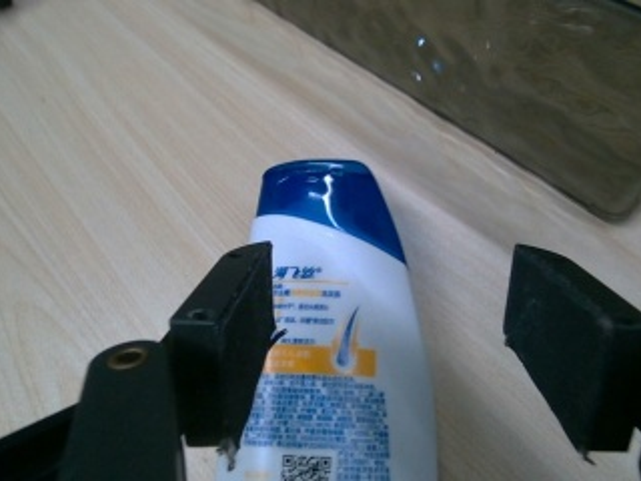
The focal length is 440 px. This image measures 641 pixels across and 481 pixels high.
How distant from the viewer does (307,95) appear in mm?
207

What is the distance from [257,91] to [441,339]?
0.14m

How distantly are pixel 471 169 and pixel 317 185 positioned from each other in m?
0.07

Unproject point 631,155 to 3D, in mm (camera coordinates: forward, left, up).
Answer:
(123, -92, 25)

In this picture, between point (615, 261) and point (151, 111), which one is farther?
point (151, 111)

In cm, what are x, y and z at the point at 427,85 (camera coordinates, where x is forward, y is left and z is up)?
(17.6, -4.4, 6.4)

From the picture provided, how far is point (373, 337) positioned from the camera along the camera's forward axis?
12.0 cm

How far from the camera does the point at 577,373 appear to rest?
0.07 meters

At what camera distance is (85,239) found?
195mm

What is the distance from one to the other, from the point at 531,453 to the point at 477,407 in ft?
0.07

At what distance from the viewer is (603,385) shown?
2.61 inches

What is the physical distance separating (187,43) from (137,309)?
0.15m

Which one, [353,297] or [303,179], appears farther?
[303,179]

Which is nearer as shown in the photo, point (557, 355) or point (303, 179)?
point (557, 355)

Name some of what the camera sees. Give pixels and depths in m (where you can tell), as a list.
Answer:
- clear bin (565, 91)
- shampoo bottle (343, 331): 0.120 m

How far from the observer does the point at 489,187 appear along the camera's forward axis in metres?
0.17

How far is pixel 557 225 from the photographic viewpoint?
156mm

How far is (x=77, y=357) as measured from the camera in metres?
0.17
